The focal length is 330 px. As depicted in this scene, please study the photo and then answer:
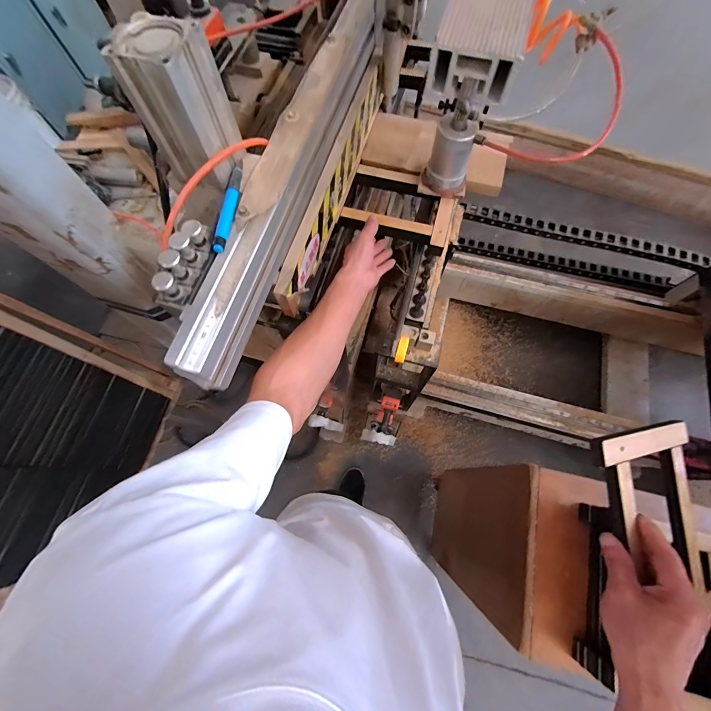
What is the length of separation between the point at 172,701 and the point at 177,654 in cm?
1.9

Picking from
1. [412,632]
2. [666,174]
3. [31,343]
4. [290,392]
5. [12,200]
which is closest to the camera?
[412,632]

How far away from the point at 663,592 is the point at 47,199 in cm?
111.7

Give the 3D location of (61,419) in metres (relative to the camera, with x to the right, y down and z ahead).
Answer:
(-0.516, 0.113, 0.570)

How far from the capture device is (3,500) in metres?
0.499

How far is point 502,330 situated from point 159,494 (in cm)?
178.3

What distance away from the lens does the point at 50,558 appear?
0.183m

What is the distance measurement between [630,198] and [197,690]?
292.7cm

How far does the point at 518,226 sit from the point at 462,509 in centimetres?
125.7

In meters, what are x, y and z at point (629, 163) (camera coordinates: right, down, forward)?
(1.631, -1.141, 1.957)

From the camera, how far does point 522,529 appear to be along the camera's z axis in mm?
616

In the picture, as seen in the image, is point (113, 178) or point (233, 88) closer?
point (233, 88)

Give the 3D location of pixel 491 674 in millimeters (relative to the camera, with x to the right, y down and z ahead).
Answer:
(494, 1159, 1184)

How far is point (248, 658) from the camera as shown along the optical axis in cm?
16.5

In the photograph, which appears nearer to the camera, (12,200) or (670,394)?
(12,200)

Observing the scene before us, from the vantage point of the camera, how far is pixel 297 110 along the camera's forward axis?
0.412 metres

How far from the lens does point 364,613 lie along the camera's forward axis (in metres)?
0.235

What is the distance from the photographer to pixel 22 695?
141mm

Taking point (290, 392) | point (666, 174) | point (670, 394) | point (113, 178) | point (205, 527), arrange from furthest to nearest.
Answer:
point (666, 174) → point (670, 394) → point (113, 178) → point (290, 392) → point (205, 527)

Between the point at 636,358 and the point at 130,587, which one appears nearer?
the point at 130,587

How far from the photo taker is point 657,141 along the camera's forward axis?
1.800 m

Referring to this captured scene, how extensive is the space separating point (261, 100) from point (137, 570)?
3.007 ft

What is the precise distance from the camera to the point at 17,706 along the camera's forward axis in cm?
13.9
